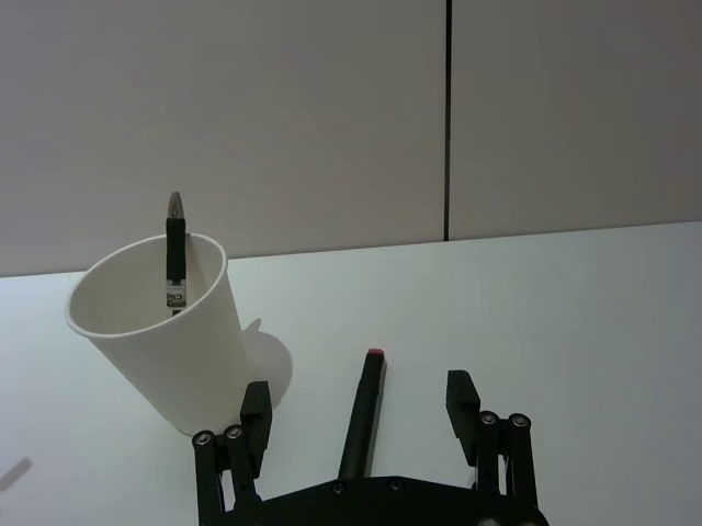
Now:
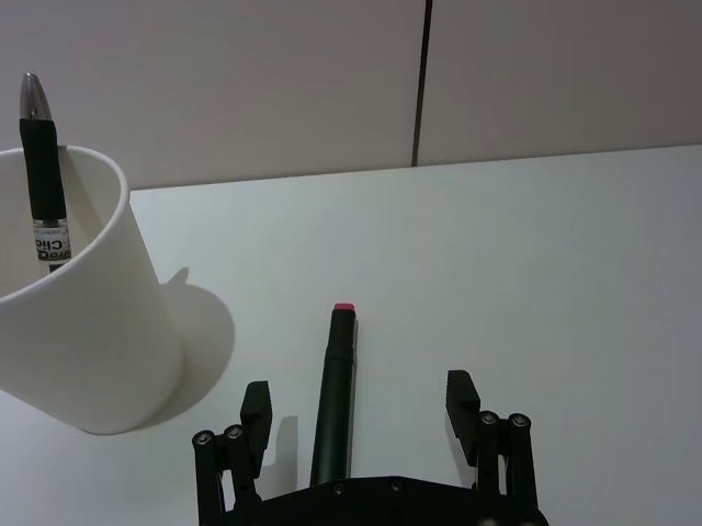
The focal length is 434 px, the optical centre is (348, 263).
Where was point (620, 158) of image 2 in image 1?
[632, 233]
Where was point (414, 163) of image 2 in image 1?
[445, 238]
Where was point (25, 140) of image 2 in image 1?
[168, 230]
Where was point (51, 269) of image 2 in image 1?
[173, 313]
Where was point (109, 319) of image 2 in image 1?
[209, 346]
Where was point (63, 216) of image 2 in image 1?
[184, 278]
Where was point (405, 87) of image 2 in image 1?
[433, 180]
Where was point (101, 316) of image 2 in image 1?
[205, 343]
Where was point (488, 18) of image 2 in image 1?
[496, 129]
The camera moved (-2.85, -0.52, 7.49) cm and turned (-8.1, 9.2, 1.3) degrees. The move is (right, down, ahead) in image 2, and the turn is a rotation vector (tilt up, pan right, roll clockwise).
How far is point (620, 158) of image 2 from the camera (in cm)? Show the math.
Same point in image 1: (632, 233)
Lens distortion: small
Without the rotation = (632, 233) rotated by (8.1, -9.2, -1.3) degrees = (544, 170)
Shift in x = 544 - 620 = -76 px
Pixels from centre = 544 - 348 = 196 px
Depth = (focal length * move right - pixels from centre * move ahead) / shift = (434 * (-2.85) - 196 * 7.49) / (-76) = (-1236.9 - 1468.04) / (-76) = -2704.94 / (-76) = 35.6 cm
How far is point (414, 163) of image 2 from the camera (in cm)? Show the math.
Same point in image 1: (445, 238)
Lens distortion: small
Without the rotation = (445, 238) rotated by (8.1, -9.2, -1.3) degrees = (373, 175)
Shift in x = 373 - 414 = -41 px
Pixels from centre = 373 - 348 = 25 px
Depth = (focal length * move right - pixels from centre * move ahead) / shift = (434 * (-2.85) - 25 * 7.49) / (-41) = (-1236.9 - 187.25) / (-41) = -1424.15 / (-41) = 34.7 cm
